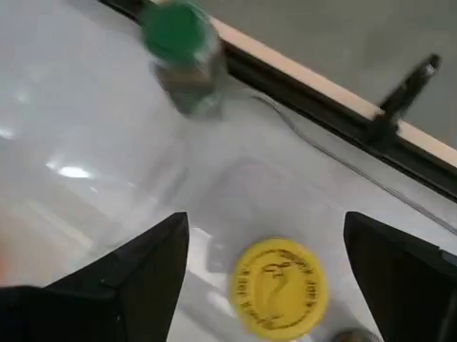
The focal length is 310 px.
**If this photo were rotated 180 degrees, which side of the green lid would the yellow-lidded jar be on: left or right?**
left

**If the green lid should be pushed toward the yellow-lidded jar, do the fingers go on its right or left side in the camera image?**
left

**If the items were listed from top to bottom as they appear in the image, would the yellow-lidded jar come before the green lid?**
no

